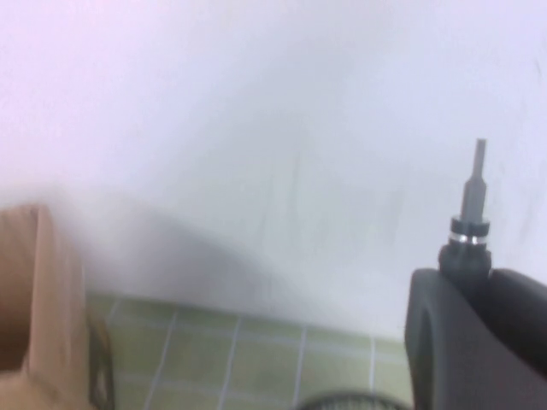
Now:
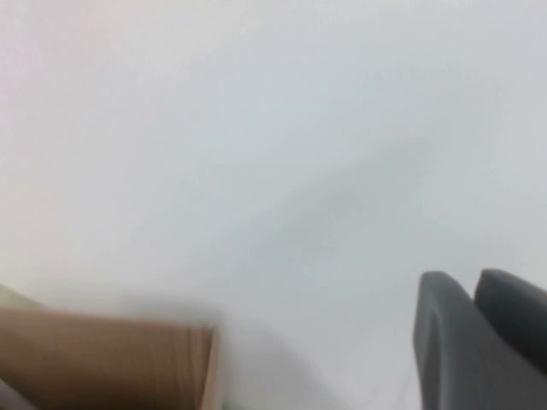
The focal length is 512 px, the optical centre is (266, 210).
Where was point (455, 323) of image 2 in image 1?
on the gripper
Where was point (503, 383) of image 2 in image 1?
on the gripper
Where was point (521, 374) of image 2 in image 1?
on the gripper
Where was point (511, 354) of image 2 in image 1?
on the gripper
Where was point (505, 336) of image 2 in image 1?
on the gripper
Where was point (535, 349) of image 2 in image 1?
on the gripper
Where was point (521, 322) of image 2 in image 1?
on the gripper
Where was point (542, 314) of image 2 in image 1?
on the gripper
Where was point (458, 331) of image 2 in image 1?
on the gripper
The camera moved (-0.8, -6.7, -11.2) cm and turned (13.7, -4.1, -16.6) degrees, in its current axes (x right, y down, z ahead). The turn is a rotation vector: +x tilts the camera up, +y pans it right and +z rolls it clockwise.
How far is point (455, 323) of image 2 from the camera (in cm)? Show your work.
Match in image 1: it moves with the camera, so can't triangulate
Depth ≈ 9.6 cm
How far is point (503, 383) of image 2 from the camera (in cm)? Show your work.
Match in image 1: it moves with the camera, so can't triangulate
Depth ≈ 7.0 cm
